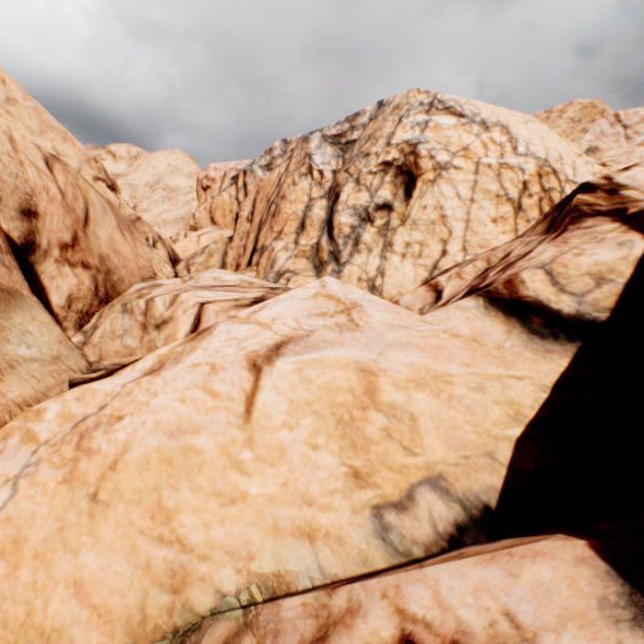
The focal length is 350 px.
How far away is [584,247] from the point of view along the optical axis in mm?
4981

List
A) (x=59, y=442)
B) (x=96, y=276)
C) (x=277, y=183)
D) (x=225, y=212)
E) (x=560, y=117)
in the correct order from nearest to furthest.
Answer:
(x=59, y=442) < (x=96, y=276) < (x=277, y=183) < (x=225, y=212) < (x=560, y=117)

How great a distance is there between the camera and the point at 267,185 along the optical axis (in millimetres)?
24404

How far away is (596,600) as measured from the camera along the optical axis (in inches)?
77.6

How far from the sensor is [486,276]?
21.4 ft

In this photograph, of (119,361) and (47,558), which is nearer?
(47,558)

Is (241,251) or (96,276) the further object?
(241,251)

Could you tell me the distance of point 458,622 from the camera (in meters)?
2.14

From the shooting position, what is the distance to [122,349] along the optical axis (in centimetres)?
706

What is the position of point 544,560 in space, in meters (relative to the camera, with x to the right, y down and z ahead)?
(1.50, 1.62, 2.30)

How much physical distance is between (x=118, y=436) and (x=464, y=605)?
3.96m

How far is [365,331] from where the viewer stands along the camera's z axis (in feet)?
17.0

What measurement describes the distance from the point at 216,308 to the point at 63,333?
315cm

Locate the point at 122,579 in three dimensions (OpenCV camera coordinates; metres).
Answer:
(-1.90, 2.46, 3.33)

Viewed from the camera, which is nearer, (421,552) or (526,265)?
(421,552)

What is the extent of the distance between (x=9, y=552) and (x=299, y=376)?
3429mm

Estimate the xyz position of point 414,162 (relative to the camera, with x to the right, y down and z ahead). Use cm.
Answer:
(418, -722, 1588)

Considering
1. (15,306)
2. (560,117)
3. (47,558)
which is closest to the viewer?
(47,558)

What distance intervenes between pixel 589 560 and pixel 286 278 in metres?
15.9

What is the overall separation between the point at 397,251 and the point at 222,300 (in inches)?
429

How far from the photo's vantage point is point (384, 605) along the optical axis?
2.44 m

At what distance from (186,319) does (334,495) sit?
4225 millimetres

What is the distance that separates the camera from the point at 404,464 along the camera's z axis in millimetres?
3764
